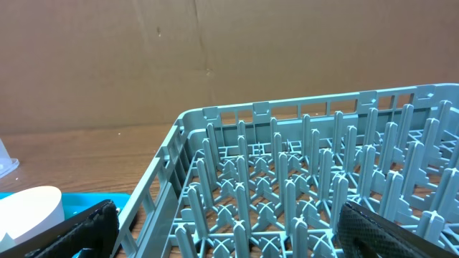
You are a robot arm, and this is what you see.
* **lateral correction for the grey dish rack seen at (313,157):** 12.3 centimetres right
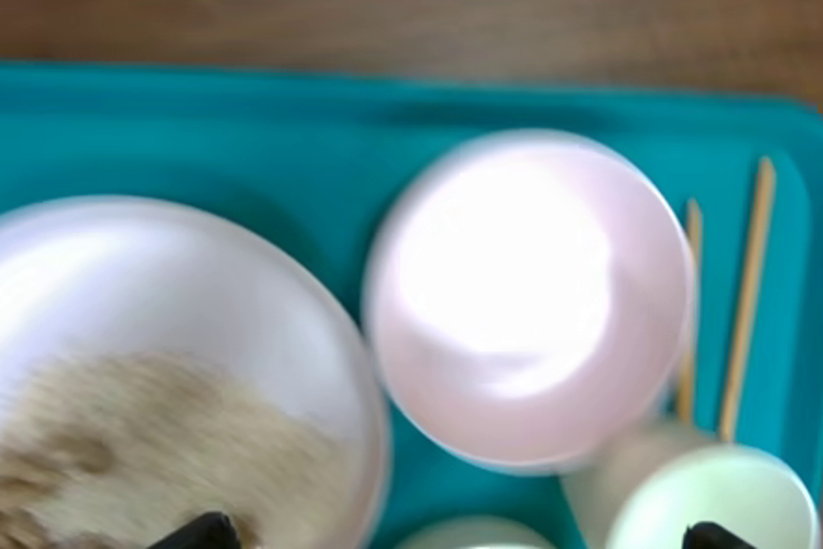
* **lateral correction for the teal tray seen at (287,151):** 6.7 centimetres left
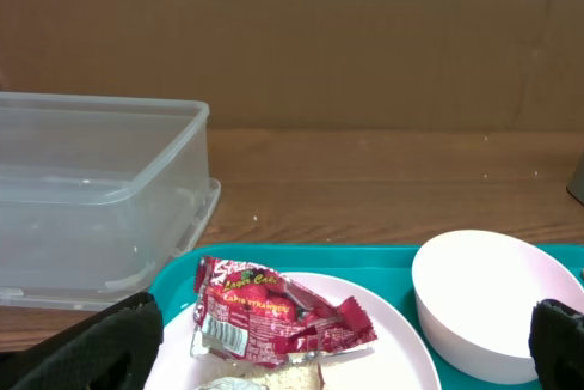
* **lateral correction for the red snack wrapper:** 5.6 centimetres left
